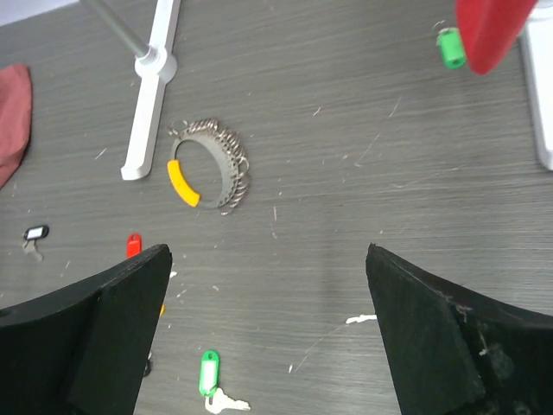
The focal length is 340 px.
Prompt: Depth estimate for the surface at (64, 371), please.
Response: 0.074 m

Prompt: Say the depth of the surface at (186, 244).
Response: 0.433 m

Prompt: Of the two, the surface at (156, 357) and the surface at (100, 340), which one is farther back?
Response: the surface at (156, 357)

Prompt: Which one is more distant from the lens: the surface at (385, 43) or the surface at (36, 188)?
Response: the surface at (36, 188)

